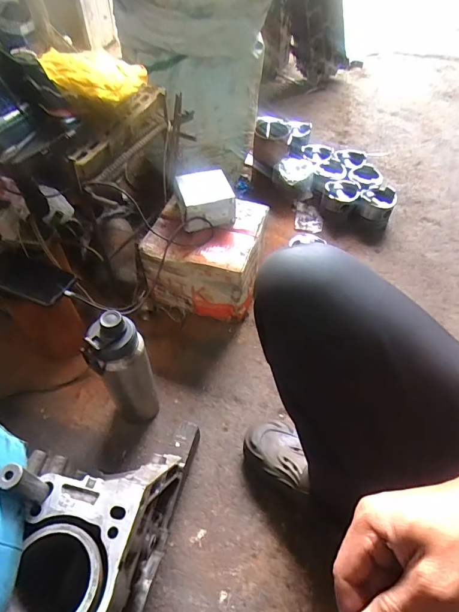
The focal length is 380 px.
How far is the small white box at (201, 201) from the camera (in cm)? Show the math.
Endpoints: (199, 171), (208, 228)
True size ≈ 12.1 cm
Size in pixels = sqrt((208 - 199)^2 + (228 - 171)^2) = 58 px
Distance from the camera = focal length * true size / size in pixels = 380 * 12.1 / 58 = 79.3 cm
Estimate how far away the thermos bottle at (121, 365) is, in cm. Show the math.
Endpoints: (93, 322), (158, 412)
True size ≈ 18.3 cm
Size in pixels = sqrt((158 - 93)^2 + (412 - 322)^2) = 111 px
Distance from the camera = focal length * true size / size in pixels = 380 * 18.3 / 111 = 62.6 cm
